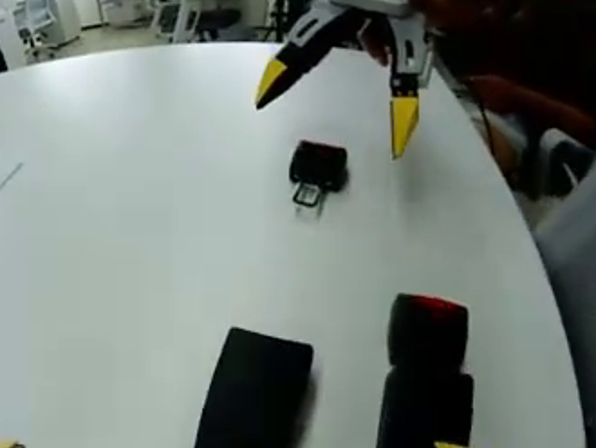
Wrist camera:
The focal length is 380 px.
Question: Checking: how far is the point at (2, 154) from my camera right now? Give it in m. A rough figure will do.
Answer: 0.38 meters

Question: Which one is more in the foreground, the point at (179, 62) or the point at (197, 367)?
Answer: the point at (197, 367)

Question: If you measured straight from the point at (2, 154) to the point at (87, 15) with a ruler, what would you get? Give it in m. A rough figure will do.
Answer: 4.84 meters

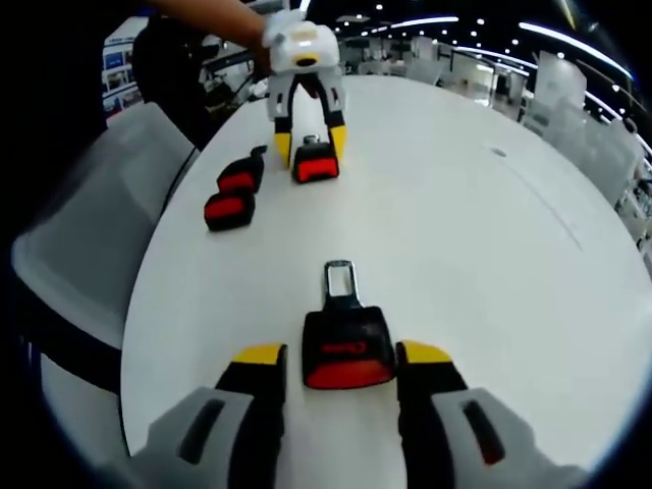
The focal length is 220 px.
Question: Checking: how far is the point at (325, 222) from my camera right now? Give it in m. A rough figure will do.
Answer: 0.20 meters

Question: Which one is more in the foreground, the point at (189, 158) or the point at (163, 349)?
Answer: the point at (163, 349)

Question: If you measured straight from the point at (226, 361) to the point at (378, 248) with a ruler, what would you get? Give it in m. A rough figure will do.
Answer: 0.15 meters

